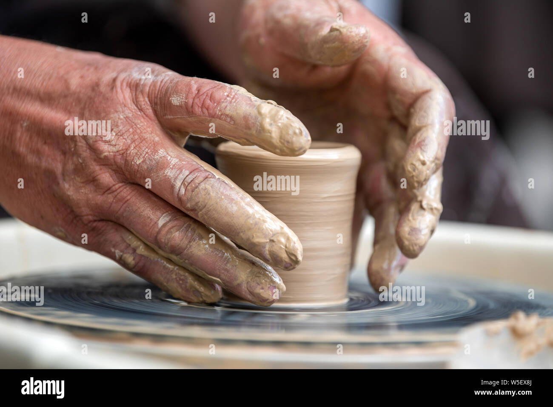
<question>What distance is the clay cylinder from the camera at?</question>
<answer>Roughly 19.9 inches</answer>
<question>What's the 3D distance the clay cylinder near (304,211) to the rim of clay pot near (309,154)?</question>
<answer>Roughly 1.2 inches</answer>
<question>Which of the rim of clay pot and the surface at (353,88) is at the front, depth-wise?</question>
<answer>The rim of clay pot</answer>
